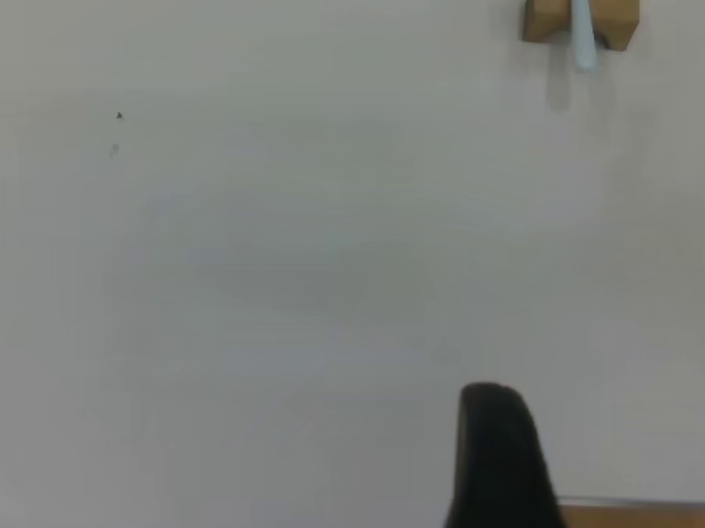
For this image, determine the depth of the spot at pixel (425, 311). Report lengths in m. Estimated at 0.509 m.
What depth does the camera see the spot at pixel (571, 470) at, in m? The depth is 0.478 m.
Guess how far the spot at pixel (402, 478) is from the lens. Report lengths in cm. Estimated at 47.4 cm.
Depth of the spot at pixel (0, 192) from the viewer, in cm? Estimated at 53.0 cm.
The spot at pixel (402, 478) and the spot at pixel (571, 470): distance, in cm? About 8.3 cm apart.
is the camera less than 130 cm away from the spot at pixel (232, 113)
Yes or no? yes
